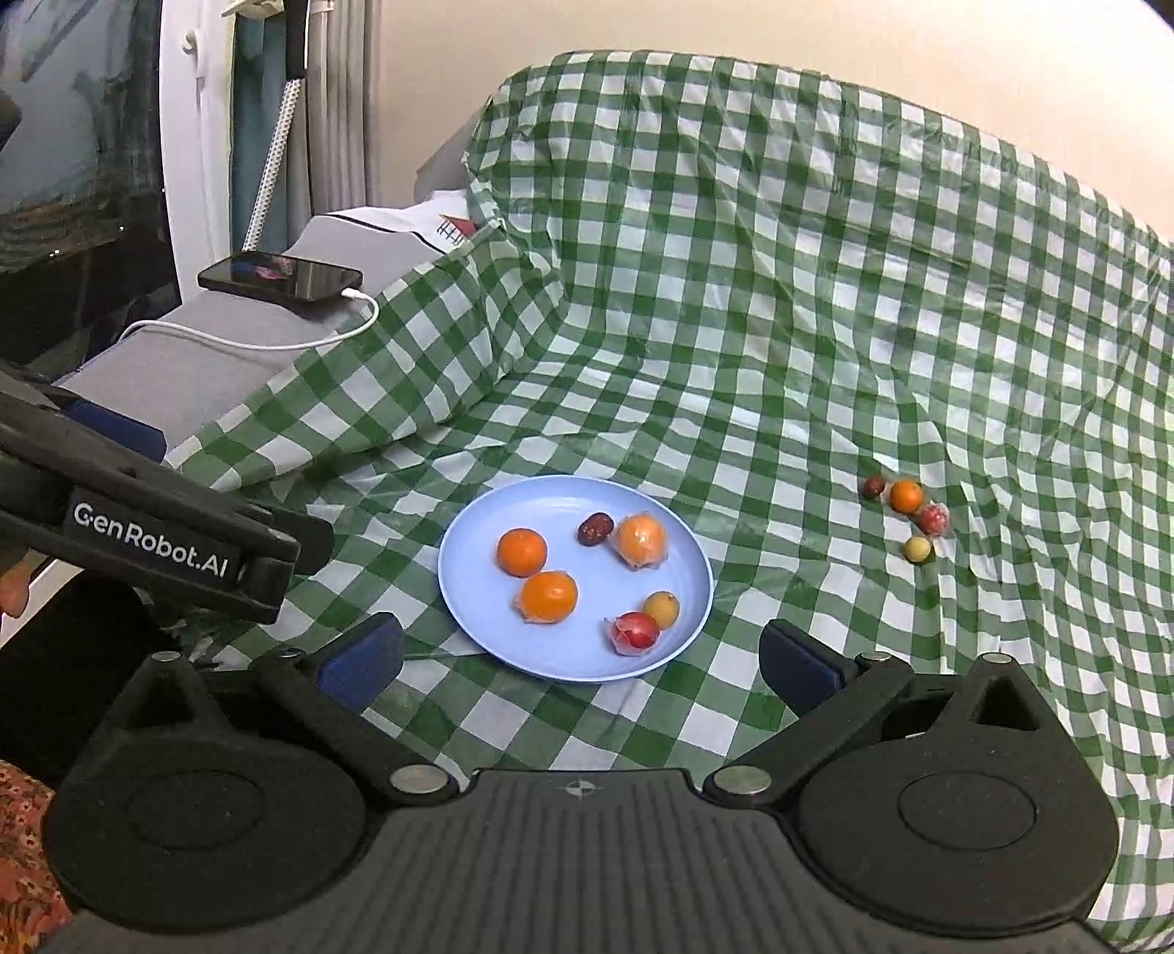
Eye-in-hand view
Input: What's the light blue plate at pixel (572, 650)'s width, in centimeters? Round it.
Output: About 20 cm
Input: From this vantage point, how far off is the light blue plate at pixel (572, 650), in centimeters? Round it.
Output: About 36 cm
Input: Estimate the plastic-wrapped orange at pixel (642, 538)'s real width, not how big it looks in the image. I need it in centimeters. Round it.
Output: About 4 cm
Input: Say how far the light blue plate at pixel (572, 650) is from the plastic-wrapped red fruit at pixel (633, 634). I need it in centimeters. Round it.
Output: About 4 cm
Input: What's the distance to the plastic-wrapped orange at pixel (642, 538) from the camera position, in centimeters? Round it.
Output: About 41 cm
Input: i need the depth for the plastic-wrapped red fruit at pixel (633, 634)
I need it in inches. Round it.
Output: About 14 in
